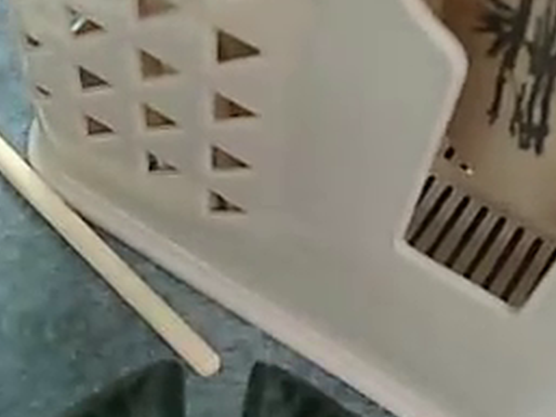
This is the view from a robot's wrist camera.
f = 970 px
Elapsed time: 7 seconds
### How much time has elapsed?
7 seconds

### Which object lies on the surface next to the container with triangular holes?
A thin, pale stick

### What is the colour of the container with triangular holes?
Off-white

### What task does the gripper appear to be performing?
Possibly picking up the stick

### How far off is the point at (x=293, y=173) from whoever took this picture? Measure in cm. Use a full sentence.
The point at (x=293, y=173) lies at roughly 16.4 cm from the camera.

### Checking: how far is the basket at pixel (x=243, y=9) from my camera right now? Measure in cm. Use a full sentence.
Relative to the camera, the basket at pixel (x=243, y=9) sits at a depth of 13.9 cm.

